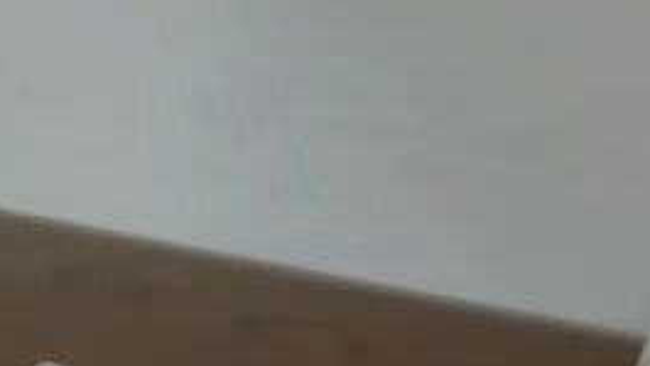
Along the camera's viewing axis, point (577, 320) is 62 centimetres out.
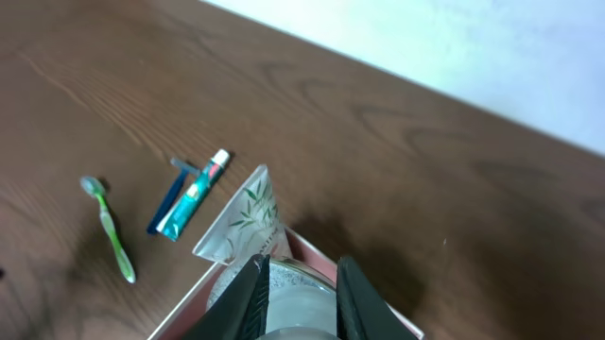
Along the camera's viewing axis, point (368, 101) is 50 centimetres out.
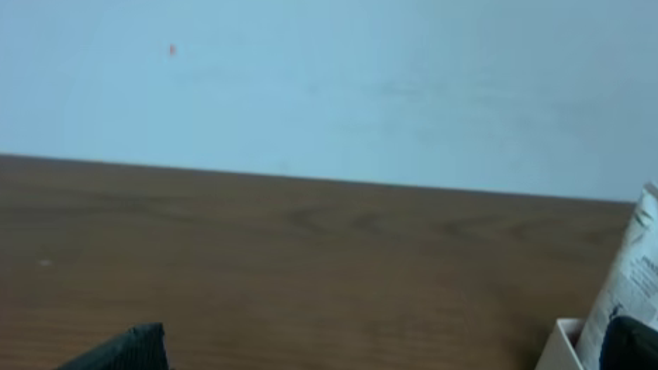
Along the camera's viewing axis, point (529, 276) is 50 centimetres out.
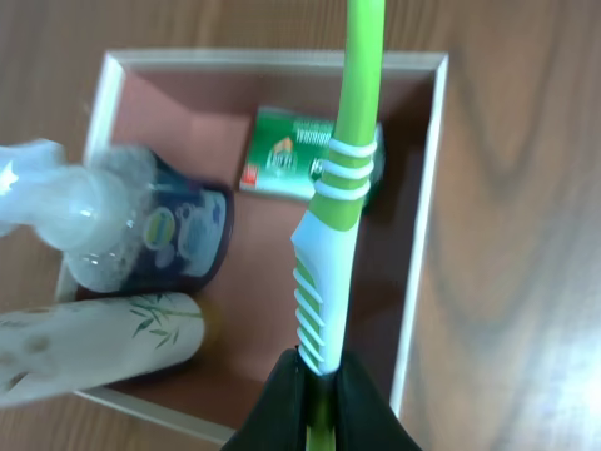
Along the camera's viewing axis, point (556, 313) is 24 centimetres out.
